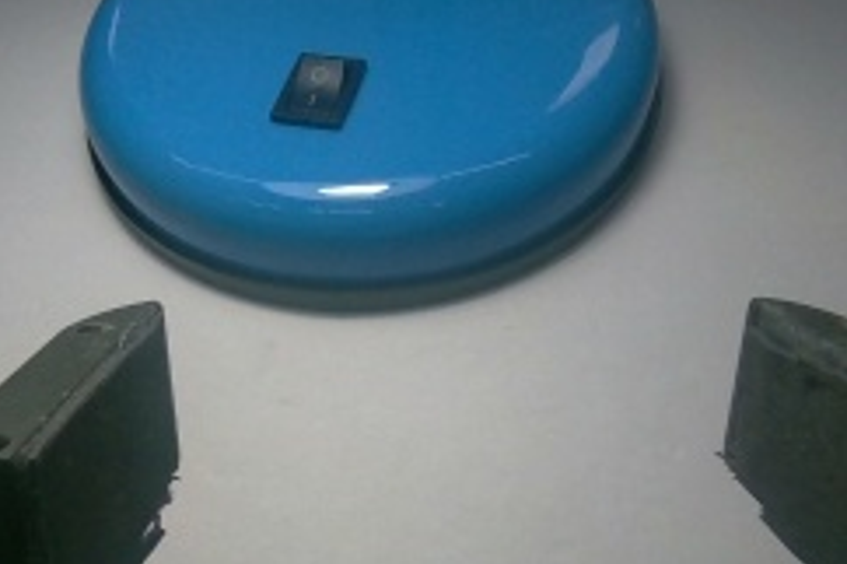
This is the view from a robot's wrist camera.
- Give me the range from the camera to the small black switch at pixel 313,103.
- Close to 15.9 centimetres.
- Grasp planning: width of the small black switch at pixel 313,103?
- I'd put it at 1.5 centimetres.
